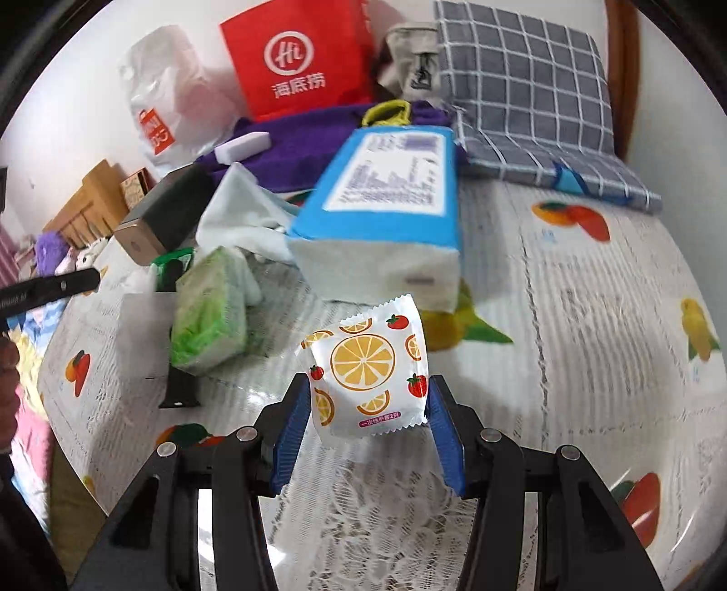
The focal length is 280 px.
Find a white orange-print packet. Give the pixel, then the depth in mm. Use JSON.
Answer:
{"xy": [369, 369], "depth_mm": 119}

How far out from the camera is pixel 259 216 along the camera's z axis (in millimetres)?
203

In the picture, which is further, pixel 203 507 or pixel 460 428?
pixel 203 507

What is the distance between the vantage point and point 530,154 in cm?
22.4

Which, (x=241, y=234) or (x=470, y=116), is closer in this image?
(x=241, y=234)

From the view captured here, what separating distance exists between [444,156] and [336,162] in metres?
0.075

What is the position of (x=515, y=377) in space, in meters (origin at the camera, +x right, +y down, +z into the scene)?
(0.078, 0.036, 0.131)

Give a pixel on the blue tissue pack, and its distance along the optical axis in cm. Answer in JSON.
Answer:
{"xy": [386, 200], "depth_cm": 14.0}

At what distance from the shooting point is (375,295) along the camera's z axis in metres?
0.163

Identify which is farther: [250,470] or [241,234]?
[241,234]

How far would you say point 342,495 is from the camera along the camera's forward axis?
0.111 metres

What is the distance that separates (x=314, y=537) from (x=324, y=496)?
0.077 ft

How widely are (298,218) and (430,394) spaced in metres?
0.112

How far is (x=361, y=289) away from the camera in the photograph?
161 mm

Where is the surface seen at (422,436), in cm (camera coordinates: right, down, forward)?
(2.5, 6.1, 12.3)

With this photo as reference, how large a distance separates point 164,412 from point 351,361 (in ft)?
0.480

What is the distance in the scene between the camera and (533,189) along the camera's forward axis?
0.224m

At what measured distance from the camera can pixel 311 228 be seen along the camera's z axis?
137 millimetres

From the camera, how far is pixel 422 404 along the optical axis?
11.2cm
